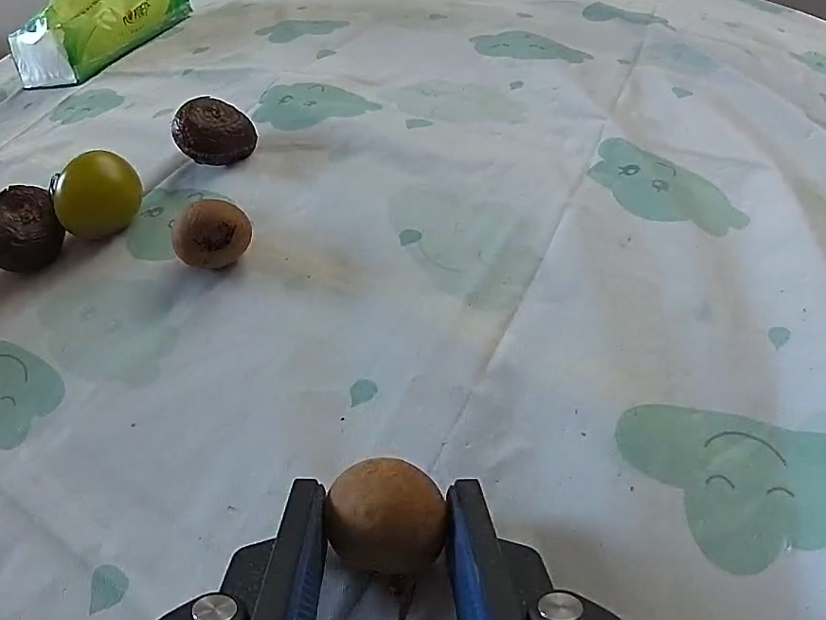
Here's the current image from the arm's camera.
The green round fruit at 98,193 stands 0.03 meters high.
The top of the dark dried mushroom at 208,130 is 0.02 meters above the work surface.
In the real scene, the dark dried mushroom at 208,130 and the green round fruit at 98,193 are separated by 0.06 meters, point to point.
